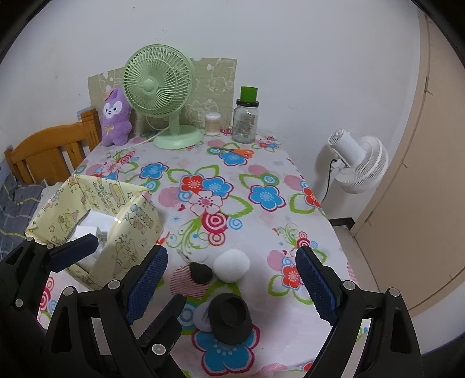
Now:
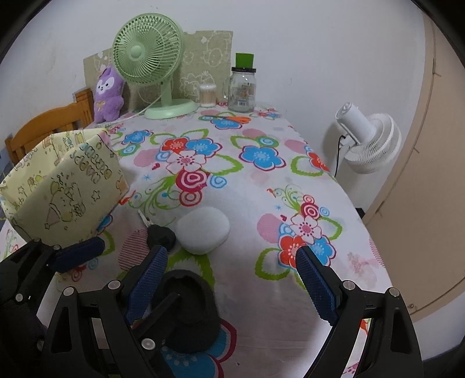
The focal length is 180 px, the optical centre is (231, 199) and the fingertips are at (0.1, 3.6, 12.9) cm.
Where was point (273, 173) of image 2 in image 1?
[276, 213]
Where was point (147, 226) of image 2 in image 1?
[188, 263]
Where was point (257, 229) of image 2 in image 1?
[267, 262]
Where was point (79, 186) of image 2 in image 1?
[133, 239]
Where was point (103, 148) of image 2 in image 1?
[147, 205]
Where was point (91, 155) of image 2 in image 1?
[140, 213]
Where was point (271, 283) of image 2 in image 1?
[279, 298]
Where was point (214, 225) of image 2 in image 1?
[240, 263]
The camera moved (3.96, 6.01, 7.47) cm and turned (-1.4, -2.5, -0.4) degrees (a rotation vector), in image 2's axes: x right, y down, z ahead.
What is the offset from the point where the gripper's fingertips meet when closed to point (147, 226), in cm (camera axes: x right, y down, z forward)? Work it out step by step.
In image 1: (188, 263)
Lens distortion: too large to triangulate
Depth by eye ≈ 18.6 cm
Right of the camera ≈ -9.5 cm
Down from the camera ≈ 3.1 cm
From the fingertips = (right, down, depth) - fingertips = (-9.5, 3.1, 18.6) - (0.1, 3.6, 12.9) = (-9.6, -0.5, 5.7) cm
Would closing now pinch that exact spot? no
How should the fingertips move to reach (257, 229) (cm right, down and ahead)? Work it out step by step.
In image 1: (267, 262)
Lens distortion: too large to triangulate
Depth by eye ≈ 19.2 cm
Right of the camera ≈ 2.9 cm
Down from the camera ≈ 3.3 cm
From the fingertips = (right, down, depth) - fingertips = (2.9, 3.3, 19.2) - (0.1, 3.6, 12.9) = (2.8, -0.3, 6.3) cm
Would closing now pinch that exact spot? no
